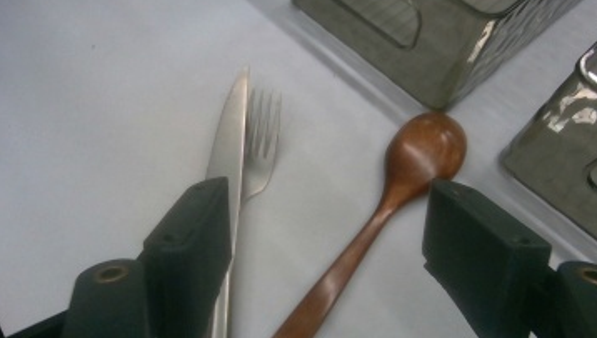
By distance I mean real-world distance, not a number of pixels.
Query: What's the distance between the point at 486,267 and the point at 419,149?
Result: 5 inches.
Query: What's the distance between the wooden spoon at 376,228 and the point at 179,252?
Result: 6 inches.
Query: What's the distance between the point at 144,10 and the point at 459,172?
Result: 10 inches.
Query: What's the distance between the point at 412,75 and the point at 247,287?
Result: 6 inches.
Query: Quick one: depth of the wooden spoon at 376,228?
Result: 8 inches.
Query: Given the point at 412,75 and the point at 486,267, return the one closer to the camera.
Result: The point at 486,267.
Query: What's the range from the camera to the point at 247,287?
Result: 7 inches.
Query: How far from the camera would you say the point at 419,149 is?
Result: 8 inches.
